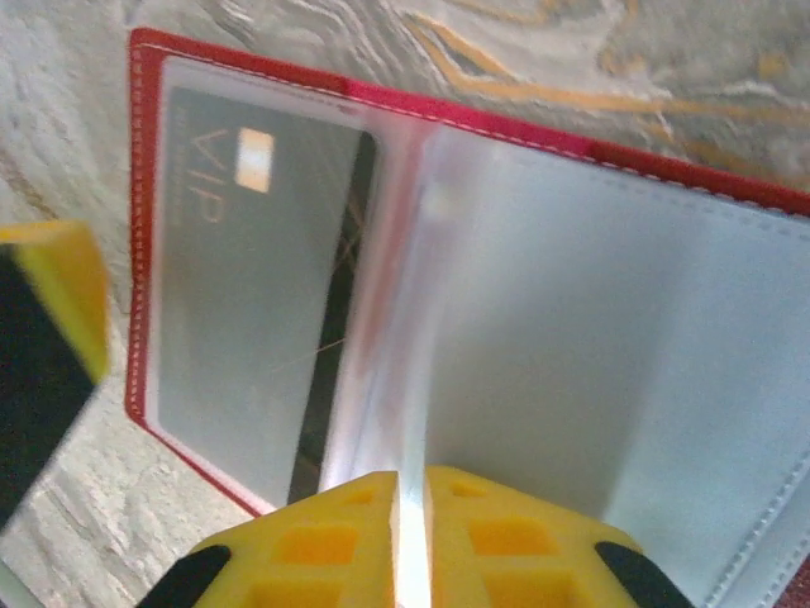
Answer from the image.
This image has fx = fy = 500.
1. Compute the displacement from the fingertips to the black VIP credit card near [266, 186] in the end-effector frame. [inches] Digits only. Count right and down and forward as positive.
[-1.2, -1.9, 1.5]
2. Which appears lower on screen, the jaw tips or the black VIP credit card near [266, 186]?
the jaw tips
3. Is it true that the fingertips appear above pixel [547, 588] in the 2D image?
yes
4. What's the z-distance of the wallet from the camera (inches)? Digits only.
3.8
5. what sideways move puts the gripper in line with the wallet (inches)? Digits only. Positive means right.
-0.2
